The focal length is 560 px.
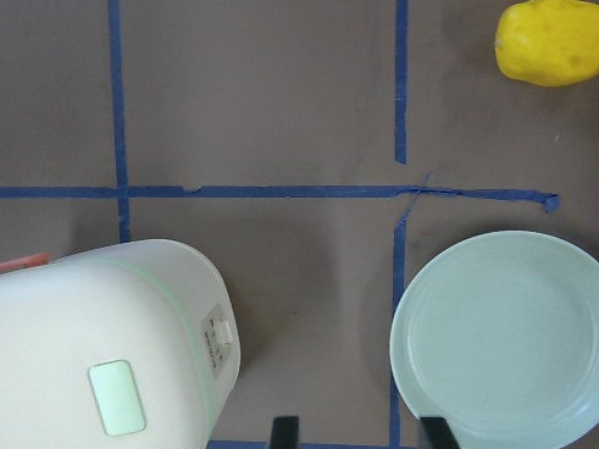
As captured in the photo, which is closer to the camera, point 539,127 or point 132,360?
point 132,360

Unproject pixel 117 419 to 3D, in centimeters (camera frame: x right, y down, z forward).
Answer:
(-10.7, 11.4, 33.1)

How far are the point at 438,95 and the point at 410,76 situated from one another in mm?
28

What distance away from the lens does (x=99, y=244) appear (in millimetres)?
517

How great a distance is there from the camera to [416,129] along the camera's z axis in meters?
0.475

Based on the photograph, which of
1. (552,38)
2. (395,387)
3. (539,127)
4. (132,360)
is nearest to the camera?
(132,360)

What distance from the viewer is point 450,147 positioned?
18.65 inches

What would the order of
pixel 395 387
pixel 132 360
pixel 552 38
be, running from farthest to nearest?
pixel 395 387 → pixel 552 38 → pixel 132 360

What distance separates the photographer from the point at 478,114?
1.535 feet

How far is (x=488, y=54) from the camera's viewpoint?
461 millimetres

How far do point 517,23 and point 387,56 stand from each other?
0.345ft

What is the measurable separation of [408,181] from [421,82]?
0.271 ft

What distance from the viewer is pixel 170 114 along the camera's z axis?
49.6cm

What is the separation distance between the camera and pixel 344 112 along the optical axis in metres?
0.480

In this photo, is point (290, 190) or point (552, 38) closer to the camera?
point (552, 38)

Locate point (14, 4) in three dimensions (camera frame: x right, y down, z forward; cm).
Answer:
(-24.5, -18.9, 49.8)

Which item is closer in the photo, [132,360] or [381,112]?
[132,360]

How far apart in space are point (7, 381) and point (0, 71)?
0.981 feet

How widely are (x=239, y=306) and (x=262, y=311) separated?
0.070ft

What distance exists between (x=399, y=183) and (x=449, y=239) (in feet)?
0.214

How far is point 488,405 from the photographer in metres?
0.488

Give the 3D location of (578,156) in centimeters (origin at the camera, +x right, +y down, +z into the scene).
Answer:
(23.3, -5.7, 46.3)

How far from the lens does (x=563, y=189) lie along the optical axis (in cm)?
46.8
